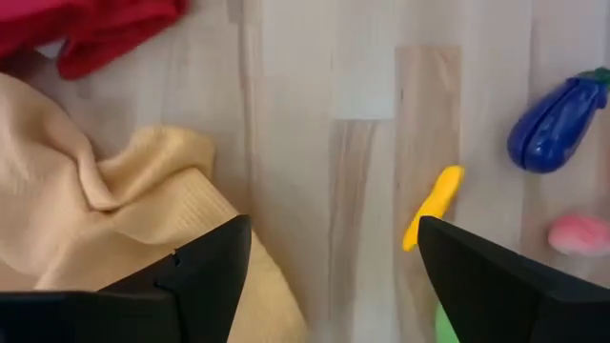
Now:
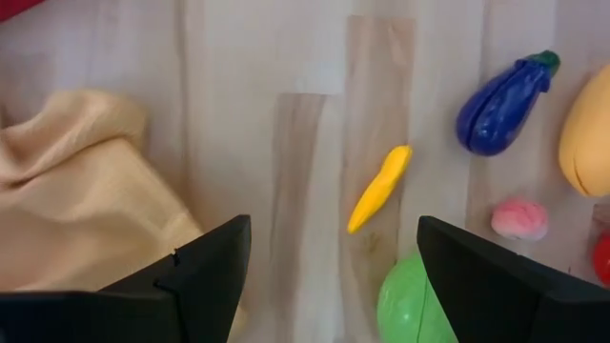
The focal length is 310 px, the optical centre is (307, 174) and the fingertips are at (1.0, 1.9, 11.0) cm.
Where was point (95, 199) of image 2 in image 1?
[175, 222]
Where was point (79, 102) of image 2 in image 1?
[158, 137]
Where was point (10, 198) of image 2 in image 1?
[108, 224]
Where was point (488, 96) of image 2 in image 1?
[542, 115]
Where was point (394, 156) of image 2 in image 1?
[446, 176]
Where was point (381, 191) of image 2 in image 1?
[434, 211]
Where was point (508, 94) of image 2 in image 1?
[563, 113]
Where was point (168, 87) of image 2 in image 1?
[233, 120]
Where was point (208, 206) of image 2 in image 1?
[271, 229]
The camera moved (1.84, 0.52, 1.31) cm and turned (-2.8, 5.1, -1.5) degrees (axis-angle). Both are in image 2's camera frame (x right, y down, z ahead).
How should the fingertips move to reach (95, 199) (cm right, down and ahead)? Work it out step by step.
Match in image 1: (175, 222)
Lens distortion: small
Without the rotation = (175, 222) rotated by (2.8, -5.1, 1.5) degrees = (141, 204)
Parallax in x = 141 - 95 = 46 px
Pixels from centre = 141 - 307 = -166 px
Depth = (focal length · move right - pixels from centre · move ahead) / parallax = (310 · 1.84 - (-166) · 1.31) / 46 = (570.4 - (-217.46)) / 46 = 787.86 / 46 = 17.1 cm
Right of the camera ≈ -11.9 cm
Down from the camera ≈ 1.4 cm
From the fingertips = (right, down, depth) - fingertips = (-11.9, 1.4, 17.1) - (1.0, 1.9, 11.0) = (-12.9, -0.5, 6.1) cm
Between the fingers? no
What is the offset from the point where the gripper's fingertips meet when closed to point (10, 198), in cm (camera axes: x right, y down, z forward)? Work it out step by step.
Match in image 1: (108, 224)
Lens distortion: small
Without the rotation = (108, 224) rotated by (2.8, -5.1, 1.5) degrees = (67, 205)
Parallax in x = 67 - 10 = 57 px
Pixels from centre = 67 - 307 = -240 px
Depth = (focal length · move right - pixels from centre · move ahead) / parallax = (310 · 1.84 - (-240) · 1.31) / 57 = (570.4 - (-314.4)) / 57 = 884.8 / 57 = 15.5 cm
Right of the camera ≈ -15.1 cm
Down from the camera ≈ 1.2 cm
From the fingertips = (right, down, depth) - fingertips = (-15.1, 1.2, 15.5) - (1.0, 1.9, 11.0) = (-16.1, -0.7, 4.5) cm
Between the fingers? no
